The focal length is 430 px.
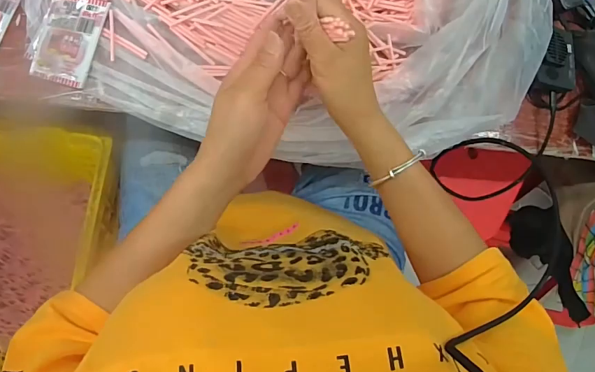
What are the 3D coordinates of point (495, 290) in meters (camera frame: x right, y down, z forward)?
(0.179, 0.097, 0.347)

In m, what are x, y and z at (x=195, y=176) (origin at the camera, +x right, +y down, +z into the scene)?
(-0.080, -0.007, 0.330)

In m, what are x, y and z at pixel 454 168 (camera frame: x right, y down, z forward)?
(0.284, -0.024, 0.737)

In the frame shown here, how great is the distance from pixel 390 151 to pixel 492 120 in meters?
0.153

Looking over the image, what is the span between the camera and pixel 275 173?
874 mm

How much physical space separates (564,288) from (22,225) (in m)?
1.142

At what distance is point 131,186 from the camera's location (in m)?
0.551

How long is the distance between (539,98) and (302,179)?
14.37 inches

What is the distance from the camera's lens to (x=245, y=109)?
1.052 ft

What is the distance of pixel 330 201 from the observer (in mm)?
600

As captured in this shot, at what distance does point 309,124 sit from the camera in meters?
0.432

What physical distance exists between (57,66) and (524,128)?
568 mm

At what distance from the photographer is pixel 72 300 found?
33.1 centimetres

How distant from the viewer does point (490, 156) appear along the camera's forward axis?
753 millimetres

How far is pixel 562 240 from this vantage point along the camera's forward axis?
2.645 ft

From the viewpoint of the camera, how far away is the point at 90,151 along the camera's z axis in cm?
57.6

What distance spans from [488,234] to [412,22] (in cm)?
48.7
